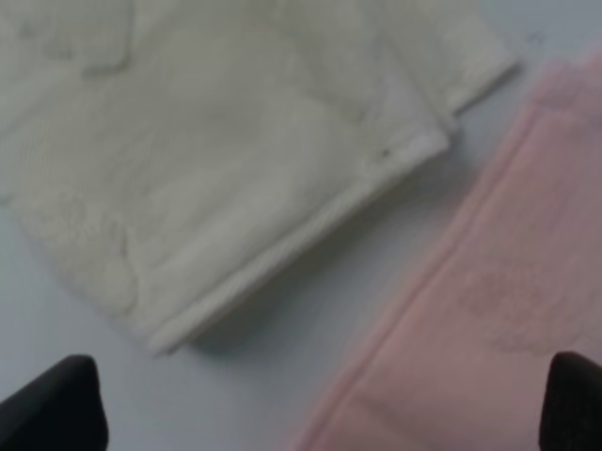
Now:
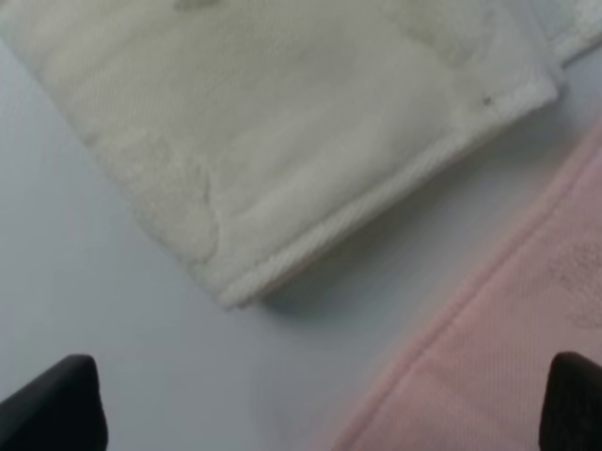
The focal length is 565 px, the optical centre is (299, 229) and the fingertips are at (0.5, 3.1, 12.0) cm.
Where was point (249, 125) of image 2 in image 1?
[164, 183]
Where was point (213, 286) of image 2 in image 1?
[138, 335]
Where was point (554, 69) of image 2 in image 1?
[446, 119]
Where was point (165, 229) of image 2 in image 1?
[84, 284]
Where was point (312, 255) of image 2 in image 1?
[233, 300]
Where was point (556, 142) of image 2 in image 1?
[455, 183]
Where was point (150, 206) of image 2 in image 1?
[67, 262]
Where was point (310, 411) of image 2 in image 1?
out of view
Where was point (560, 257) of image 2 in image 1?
[468, 288]
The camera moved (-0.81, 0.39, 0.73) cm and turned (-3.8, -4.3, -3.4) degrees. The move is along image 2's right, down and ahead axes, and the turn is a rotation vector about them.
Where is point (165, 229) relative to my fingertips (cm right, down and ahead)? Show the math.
Match in image 1: (84, 284)
Lens distortion: too large to triangulate
Depth by eye ≈ 16.0 cm
Right of the camera = (x − centre x) × depth / focal length = (165 − 299) × 16.0 / 565 = -3.8 cm
Down from the camera = (y − centre y) × depth / focal length = (229 − 229) × 16.0 / 565 = 0.0 cm
Offset = (right, down, depth) − fingertips = (-3.8, 0.0, 16.0) − (0.5, 3.1, 12.0) = (-4.3, -3.1, 4.0) cm
Would the fingertips close on that exact spot? no
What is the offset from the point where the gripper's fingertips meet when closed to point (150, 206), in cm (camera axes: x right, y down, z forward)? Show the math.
Match in image 1: (67, 262)
Lens distortion: too large to triangulate
Depth by eye ≈ 15.9 cm
Right of the camera = (x − centre x) × depth / focal length = (150 − 299) × 15.9 / 565 = -4.2 cm
Down from the camera = (y − centre y) × depth / focal length = (206 − 229) × 15.9 / 565 = -0.6 cm
Offset = (right, down, depth) − fingertips = (-4.2, -0.6, 15.9) − (0.5, 3.1, 12.0) = (-4.7, -3.7, 3.9) cm
Would the fingertips close on that exact spot? no
